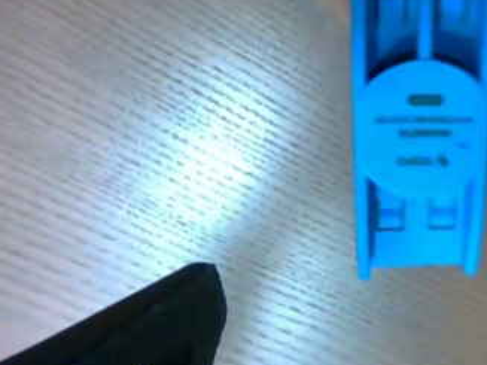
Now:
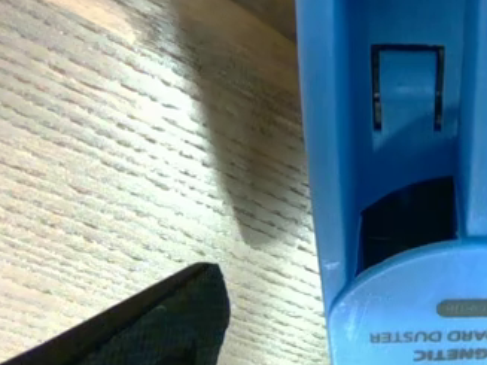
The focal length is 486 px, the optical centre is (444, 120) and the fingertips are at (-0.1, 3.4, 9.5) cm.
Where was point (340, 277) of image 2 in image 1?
[361, 86]
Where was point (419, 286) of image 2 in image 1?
[398, 85]
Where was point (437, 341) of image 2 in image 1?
[408, 123]
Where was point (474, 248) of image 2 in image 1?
[423, 61]
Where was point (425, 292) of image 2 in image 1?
[401, 90]
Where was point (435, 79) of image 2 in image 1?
out of view
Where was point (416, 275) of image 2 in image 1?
[397, 78]
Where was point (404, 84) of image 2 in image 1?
[389, 1]
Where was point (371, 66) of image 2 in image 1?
out of view
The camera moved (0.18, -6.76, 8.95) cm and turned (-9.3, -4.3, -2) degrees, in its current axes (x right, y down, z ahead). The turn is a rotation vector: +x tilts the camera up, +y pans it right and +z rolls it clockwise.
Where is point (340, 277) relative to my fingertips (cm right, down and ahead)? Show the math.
Same point in image 1: (361, 86)
Lens distortion: small
With the camera's turn undone = (361, 86) rotated by (9.3, 4.3, 2) degrees = (399, 4)
Parallax in y = 4 - 277 = -273 px
Pixels from centre = 4 - 120 = -116 px
Depth = (focal length × move down - pixels from centre × move ahead) / parallax = (486 × (-6.76) - (-116) × 8.95) / (-273) = (-3285.36 - (-1038.2)) / (-273) = -2247.16 / (-273) = 8.2 cm
Right of the camera = (x - centre x) × depth / focal length = (340 - 444) × 8.2 / 486 = -1.8 cm
Down from the camera = (y - centre y) × depth / focal length = (277 - 120) × 8.2 / 486 = 2.6 cm
From the fingertips = (right, down, depth) - fingertips = (-1.8, 2.6, 8.2) - (-0.1, 3.4, 9.5) = (-1.7, -0.8, -1.3) cm
Between the fingers? maybe
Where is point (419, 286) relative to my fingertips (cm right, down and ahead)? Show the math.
Same point in image 1: (398, 85)
Lens distortion: small
With the camera's turn undone = (398, 85) rotated by (9.3, 4.3, 2) degrees = (437, 3)
Parallax in y = 3 - 286 = -283 px
Pixels from centre = 3 - 120 = -117 px
Depth = (focal length × move down - pixels from centre × move ahead) / parallax = (486 × (-6.76) - (-117) × 8.95) / (-283) = (-3285.36 - (-1047.15)) / (-283) = -2238.21 / (-283) = 7.9 cm
Right of the camera = (x - centre x) × depth / focal length = (419 - 444) × 7.9 / 486 = -0.4 cm
Down from the camera = (y - centre y) × depth / focal length = (286 - 120) × 7.9 / 486 = 2.7 cm
From the fingertips = (right, down, depth) - fingertips = (-0.4, 2.7, 7.9) - (-0.1, 3.4, 9.5) = (-0.3, -0.7, -1.6) cm
Between the fingers? maybe
